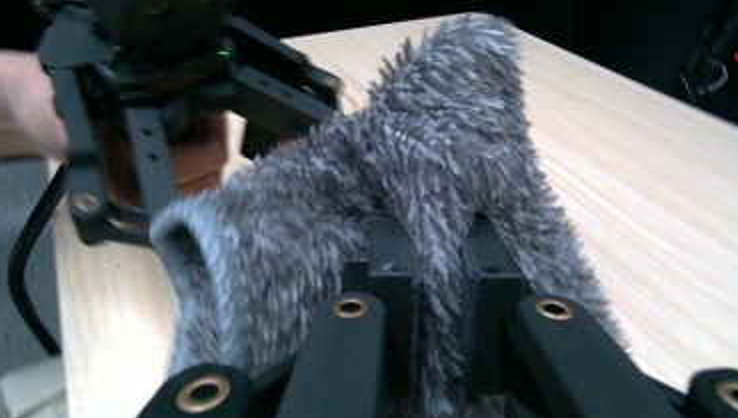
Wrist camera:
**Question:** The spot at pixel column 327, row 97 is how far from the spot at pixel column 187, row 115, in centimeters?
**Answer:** about 6.1 cm

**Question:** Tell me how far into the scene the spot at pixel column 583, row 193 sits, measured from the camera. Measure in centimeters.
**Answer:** about 33.9 cm

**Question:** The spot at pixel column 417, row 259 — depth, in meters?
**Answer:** about 0.084 m

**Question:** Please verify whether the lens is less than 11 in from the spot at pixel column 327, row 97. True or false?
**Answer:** true

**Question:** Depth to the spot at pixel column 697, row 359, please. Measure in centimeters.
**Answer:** about 23.0 cm

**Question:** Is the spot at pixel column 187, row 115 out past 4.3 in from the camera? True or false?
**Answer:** true

